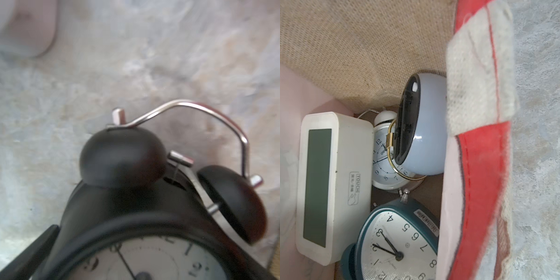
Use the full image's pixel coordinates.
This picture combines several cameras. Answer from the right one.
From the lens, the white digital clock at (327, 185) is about 23.4 centimetres away.
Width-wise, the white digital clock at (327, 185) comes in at 7.9 centimetres.
